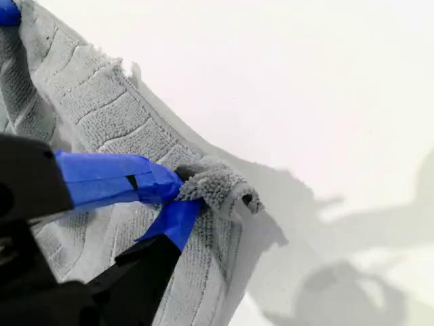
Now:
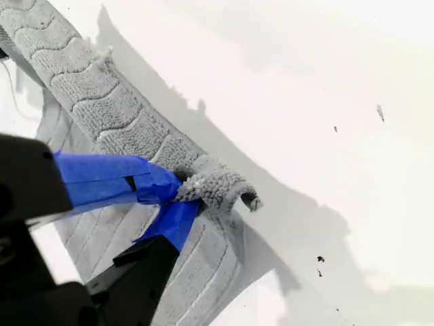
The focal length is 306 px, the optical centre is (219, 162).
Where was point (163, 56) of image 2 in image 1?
out of view
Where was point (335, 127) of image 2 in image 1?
out of view
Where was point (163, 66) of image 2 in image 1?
out of view
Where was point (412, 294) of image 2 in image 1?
out of view
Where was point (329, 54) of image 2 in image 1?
out of view
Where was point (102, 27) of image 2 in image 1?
out of view
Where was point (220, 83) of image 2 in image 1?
out of view
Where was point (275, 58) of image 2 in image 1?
out of view
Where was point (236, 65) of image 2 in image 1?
out of view
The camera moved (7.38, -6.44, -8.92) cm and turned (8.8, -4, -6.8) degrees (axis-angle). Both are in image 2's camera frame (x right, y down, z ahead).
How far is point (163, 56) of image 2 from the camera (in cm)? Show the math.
Same point in image 1: out of view, so can't triangulate
Depth by eye ≈ 24.9 cm
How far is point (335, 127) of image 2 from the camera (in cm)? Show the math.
Same point in image 1: out of view, so can't triangulate
Depth by eye ≈ 17.4 cm
